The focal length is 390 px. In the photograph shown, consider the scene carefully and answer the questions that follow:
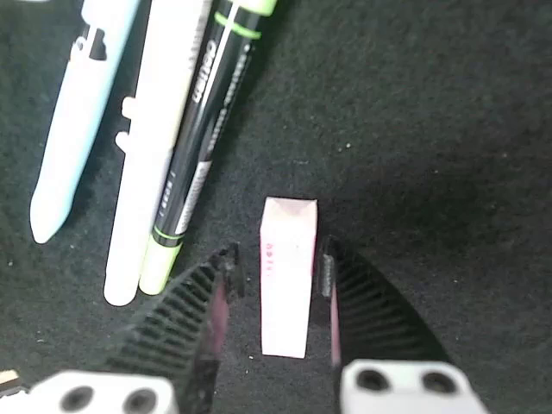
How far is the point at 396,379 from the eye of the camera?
0.08 m

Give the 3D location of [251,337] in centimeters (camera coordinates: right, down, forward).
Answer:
(-0.8, 5.6, 16.5)

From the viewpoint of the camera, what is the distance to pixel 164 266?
0.14m

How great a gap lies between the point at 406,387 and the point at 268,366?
0.11 metres

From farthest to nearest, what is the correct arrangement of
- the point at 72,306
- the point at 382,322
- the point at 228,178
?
the point at 72,306 → the point at 228,178 → the point at 382,322

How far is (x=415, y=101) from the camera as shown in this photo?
0.11 m

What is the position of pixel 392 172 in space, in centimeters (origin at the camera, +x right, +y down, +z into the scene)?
(3.7, -0.9, 11.8)

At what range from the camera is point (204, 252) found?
14.3cm

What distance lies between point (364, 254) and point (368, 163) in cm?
3.5

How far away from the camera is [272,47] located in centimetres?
10.3

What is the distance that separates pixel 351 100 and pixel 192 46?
4.4 centimetres

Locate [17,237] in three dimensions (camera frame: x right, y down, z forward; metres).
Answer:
(-0.096, 0.013, 0.149)

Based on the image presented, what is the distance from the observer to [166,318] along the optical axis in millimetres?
97

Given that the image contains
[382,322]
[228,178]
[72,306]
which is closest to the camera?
[382,322]

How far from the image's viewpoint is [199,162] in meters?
0.12

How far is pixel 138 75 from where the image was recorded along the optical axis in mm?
111

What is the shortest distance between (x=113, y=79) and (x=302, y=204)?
6.6 cm

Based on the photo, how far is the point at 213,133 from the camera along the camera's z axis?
11.3 centimetres

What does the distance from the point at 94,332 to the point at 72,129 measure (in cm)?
10.4

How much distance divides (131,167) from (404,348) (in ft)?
0.29

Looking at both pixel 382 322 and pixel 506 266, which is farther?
pixel 506 266

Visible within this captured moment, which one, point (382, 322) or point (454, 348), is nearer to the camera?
point (382, 322)

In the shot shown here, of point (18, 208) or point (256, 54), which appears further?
point (18, 208)
